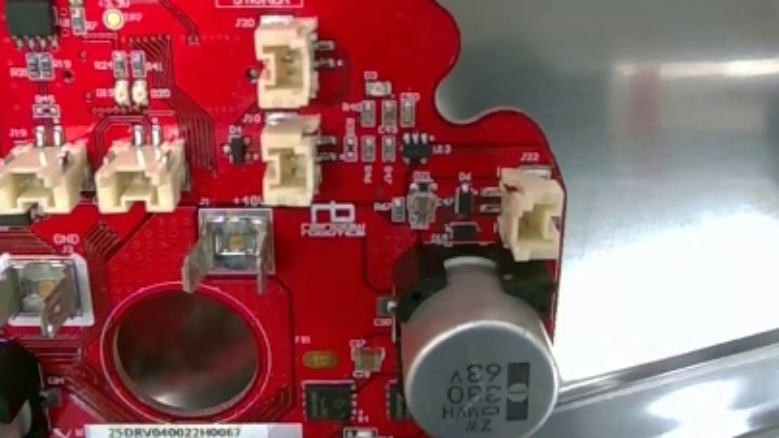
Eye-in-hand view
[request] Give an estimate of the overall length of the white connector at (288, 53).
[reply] Approx. 0.4 inches
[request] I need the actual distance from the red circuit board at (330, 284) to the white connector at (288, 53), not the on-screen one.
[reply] Approx. 1.3 inches
